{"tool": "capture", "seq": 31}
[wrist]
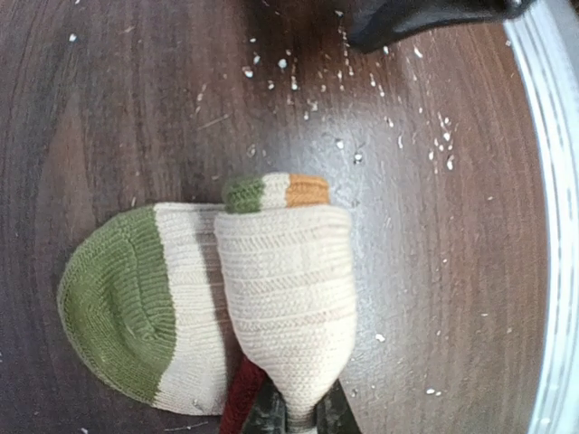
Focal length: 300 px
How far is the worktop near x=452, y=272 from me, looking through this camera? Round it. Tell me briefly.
Roughly 14 centimeters.
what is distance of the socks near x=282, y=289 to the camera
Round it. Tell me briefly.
Depth: 7 centimeters.
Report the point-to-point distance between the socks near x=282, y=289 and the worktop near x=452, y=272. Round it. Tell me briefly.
About 10 centimeters apart.
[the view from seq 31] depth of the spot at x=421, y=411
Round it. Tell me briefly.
13 centimeters or so.
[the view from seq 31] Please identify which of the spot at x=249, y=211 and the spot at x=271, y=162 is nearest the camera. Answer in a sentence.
The spot at x=249, y=211 is the nearer one.
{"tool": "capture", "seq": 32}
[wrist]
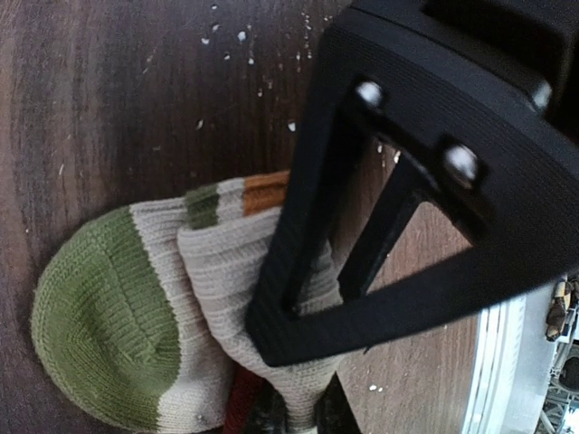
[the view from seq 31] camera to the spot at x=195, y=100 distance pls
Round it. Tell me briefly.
Maybe 10 centimeters.
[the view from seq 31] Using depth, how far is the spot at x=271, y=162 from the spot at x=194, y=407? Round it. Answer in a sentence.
The distance is about 9 centimeters.
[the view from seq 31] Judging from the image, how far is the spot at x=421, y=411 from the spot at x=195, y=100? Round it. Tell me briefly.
Close to 18 centimeters.
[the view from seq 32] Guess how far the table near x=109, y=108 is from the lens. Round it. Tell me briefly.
Around 8 centimeters.
